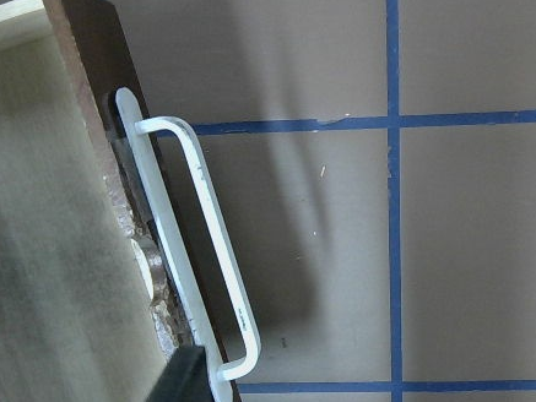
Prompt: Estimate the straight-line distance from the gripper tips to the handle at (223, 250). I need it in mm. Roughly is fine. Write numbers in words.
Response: one hundred ninety-seven millimetres

